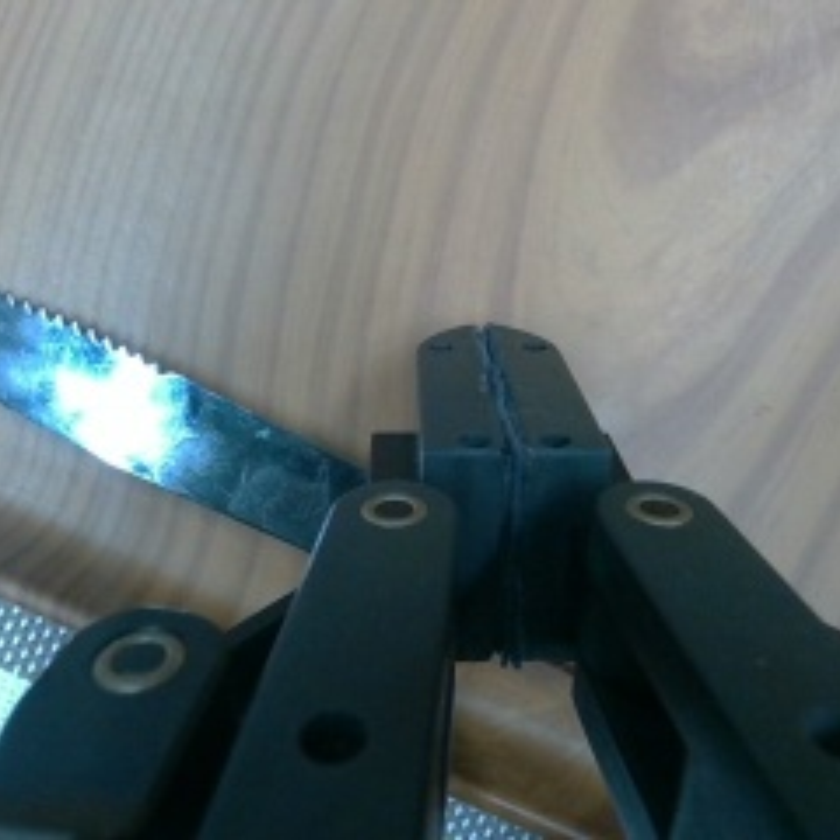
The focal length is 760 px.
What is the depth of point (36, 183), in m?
0.106
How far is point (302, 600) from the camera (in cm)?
6.3
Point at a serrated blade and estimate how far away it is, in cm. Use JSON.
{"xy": [85, 397], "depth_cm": 10.7}
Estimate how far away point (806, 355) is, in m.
0.111
